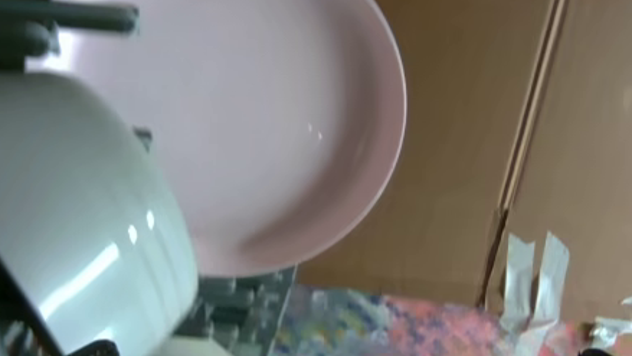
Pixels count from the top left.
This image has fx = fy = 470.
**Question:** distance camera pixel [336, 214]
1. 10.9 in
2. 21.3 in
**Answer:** 1

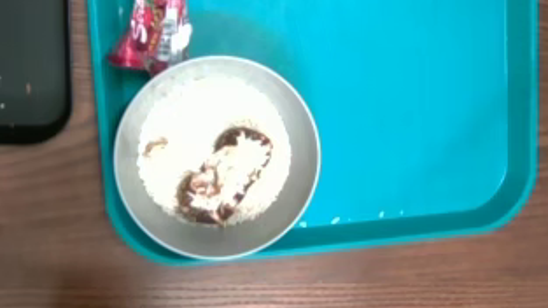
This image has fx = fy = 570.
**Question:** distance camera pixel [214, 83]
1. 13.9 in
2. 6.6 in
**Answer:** 1

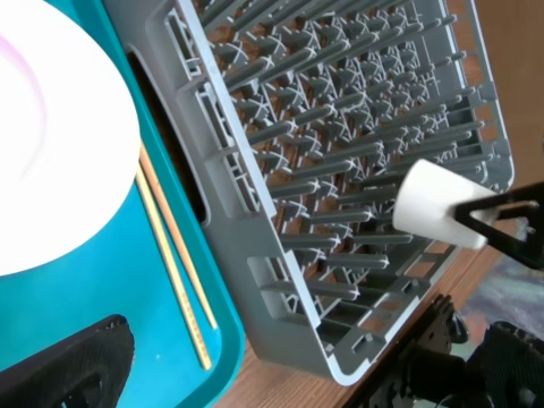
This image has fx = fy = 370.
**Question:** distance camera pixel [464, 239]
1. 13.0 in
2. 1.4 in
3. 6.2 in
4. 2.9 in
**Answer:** 1

